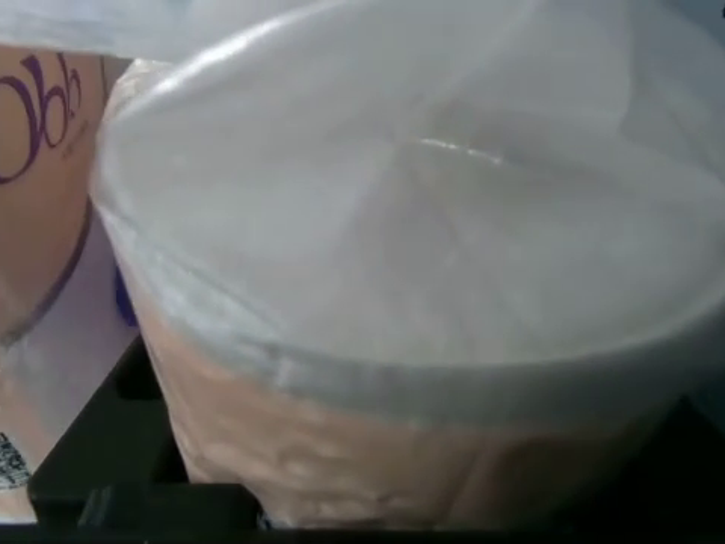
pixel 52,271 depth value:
13.3 centimetres.
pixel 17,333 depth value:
12.8 centimetres.
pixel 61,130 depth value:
12.2 centimetres.
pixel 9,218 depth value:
11.4 centimetres.
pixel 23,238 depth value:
12.0 centimetres.
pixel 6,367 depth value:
13.1 centimetres.
